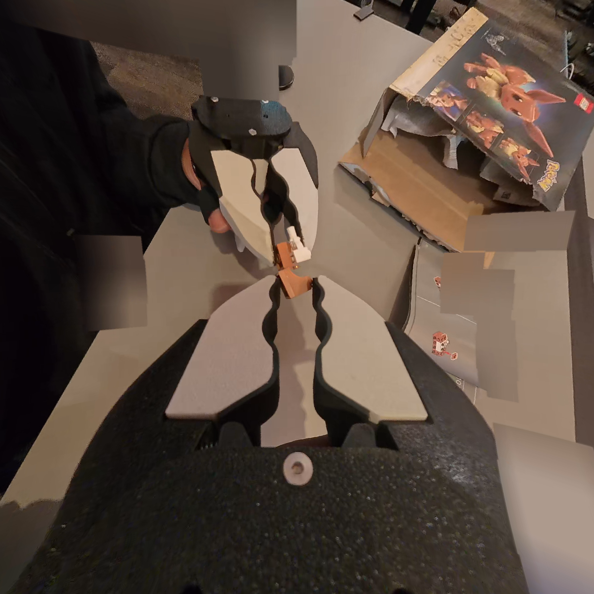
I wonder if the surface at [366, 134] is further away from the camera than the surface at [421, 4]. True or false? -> false
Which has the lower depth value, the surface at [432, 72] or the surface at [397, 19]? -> It looks like the surface at [432, 72] is nearer.
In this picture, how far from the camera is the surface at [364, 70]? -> Close to 0.426m.
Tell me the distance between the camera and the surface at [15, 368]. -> About 0.232m.
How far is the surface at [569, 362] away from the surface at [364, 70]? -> 0.548m
